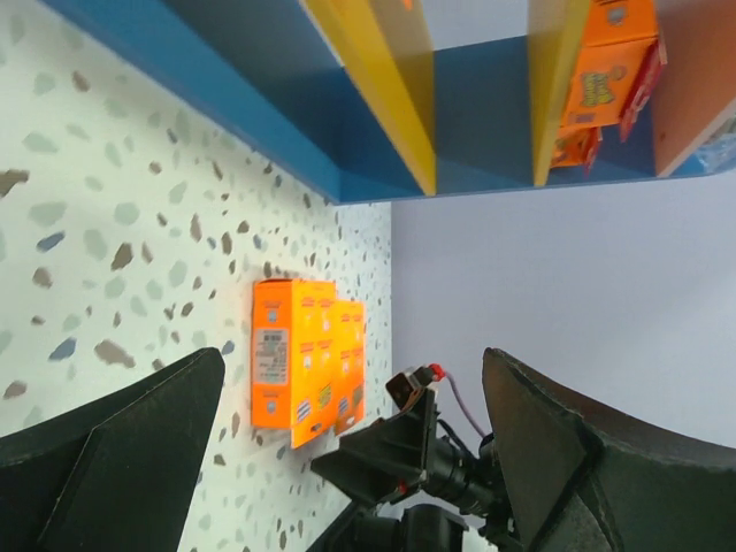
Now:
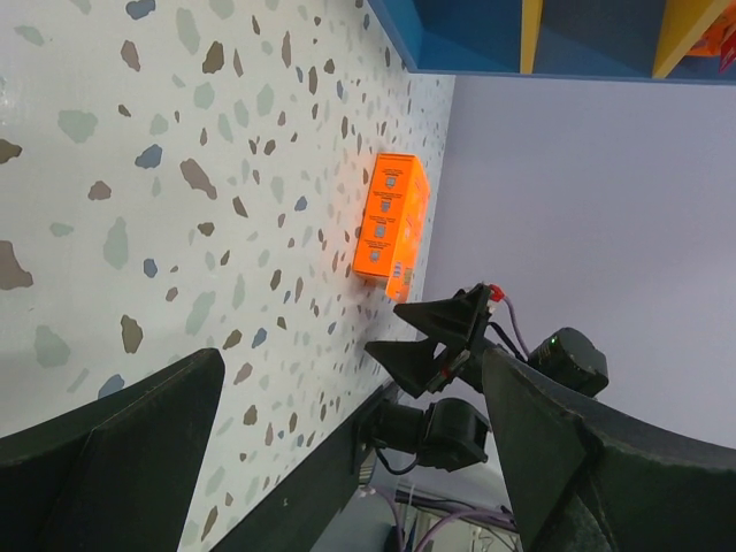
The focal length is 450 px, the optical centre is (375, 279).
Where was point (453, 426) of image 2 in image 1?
[426, 537]
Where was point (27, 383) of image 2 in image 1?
out of view
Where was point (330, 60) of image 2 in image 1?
[243, 222]
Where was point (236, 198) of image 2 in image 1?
[155, 360]
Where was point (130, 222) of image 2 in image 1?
[46, 407]
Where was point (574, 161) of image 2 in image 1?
[509, 251]
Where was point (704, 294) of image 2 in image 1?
[654, 357]
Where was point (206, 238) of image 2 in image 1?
hidden
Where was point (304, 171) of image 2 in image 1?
[227, 319]
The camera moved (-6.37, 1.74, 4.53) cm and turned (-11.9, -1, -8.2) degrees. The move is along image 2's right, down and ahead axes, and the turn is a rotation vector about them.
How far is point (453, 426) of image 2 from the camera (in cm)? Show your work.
Same point in image 1: (426, 537)
Lens distortion: small
With the camera's turn undone = (426, 537) rotated by (11.9, 1, 8.2) degrees = (401, 430)
Shift in x = 401 - 453 = -52 px
Pixels from centre = 401 - 375 = 26 px
Depth = (focal length × move right - pixels from centre × move ahead) / shift = (450 × (-6.37) - 26 × 4.53) / (-52) = (-2866.5 - 117.78) / (-52) = -2984.28 / (-52) = 57.4 cm
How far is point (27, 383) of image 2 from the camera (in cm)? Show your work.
Same point in image 1: out of view, so can't triangulate
Estimated depth ≈ 15.7 cm
